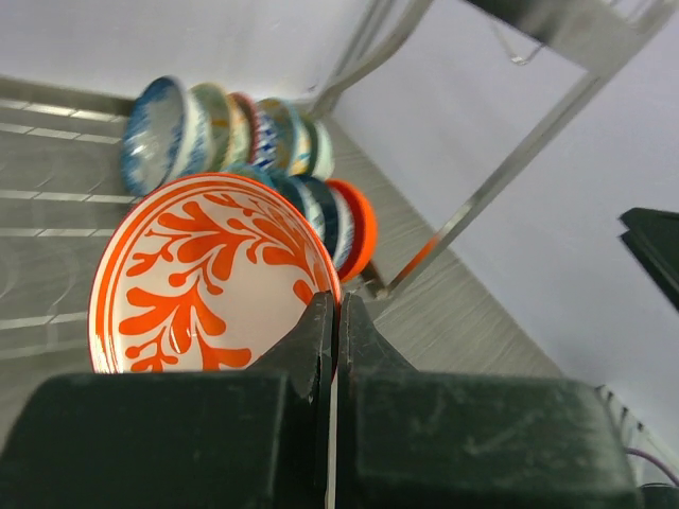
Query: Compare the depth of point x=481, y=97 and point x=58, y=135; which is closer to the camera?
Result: point x=58, y=135
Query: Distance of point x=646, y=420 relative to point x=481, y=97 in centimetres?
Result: 57.4
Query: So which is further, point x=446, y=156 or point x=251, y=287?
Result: point x=446, y=156
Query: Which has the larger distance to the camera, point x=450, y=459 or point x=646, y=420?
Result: point x=646, y=420
